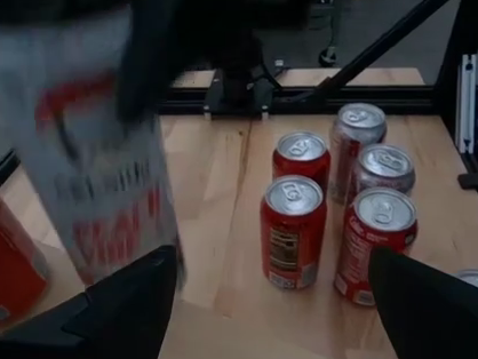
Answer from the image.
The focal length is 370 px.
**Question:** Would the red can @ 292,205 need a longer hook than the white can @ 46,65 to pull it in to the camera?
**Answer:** Yes.

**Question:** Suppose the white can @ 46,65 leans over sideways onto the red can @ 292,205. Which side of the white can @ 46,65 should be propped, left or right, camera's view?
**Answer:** Right.

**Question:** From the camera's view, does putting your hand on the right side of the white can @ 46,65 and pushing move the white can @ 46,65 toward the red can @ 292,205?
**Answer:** No.

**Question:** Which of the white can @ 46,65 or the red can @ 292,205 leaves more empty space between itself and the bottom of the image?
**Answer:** The white can.

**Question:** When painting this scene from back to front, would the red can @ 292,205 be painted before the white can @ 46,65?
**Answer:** Yes.

